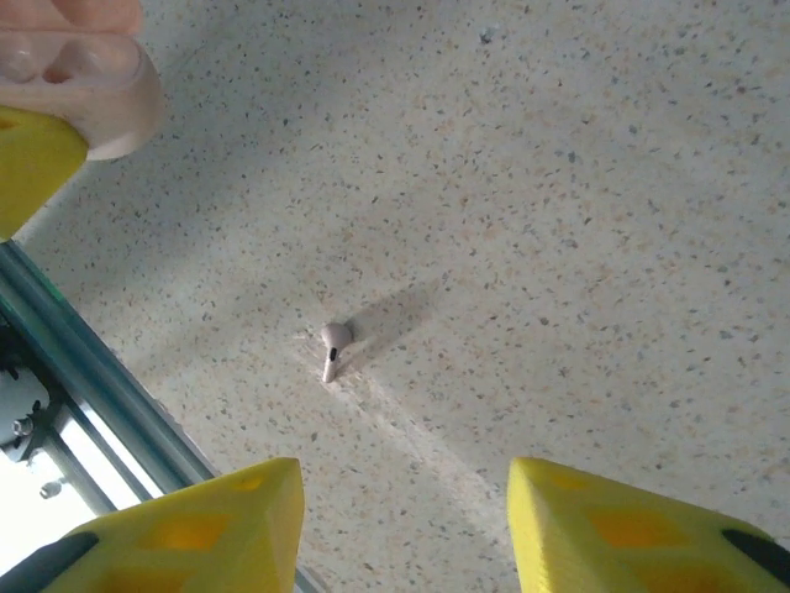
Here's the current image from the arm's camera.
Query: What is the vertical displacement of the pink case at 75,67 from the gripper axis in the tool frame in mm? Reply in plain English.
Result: The vertical component of the pink case at 75,67's offset from the gripper axis, in the wrist image, is 72 mm up.
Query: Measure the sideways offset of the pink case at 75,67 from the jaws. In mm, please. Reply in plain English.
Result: The side offset from the fingertips to the pink case at 75,67 works out to 84 mm to the left.
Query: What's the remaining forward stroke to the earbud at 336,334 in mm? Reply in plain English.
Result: Ignoring sideways offset, the earbud at 336,334 is ahead of the fingertips along the gripper's axis by 147 mm.
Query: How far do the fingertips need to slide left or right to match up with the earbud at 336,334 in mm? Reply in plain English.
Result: The lateral move that lines the hand up with the earbud at 336,334 is 33 mm to the left.
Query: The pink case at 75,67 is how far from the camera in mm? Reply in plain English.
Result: Measured from the camera, the pink case at 75,67 is 123 mm away.
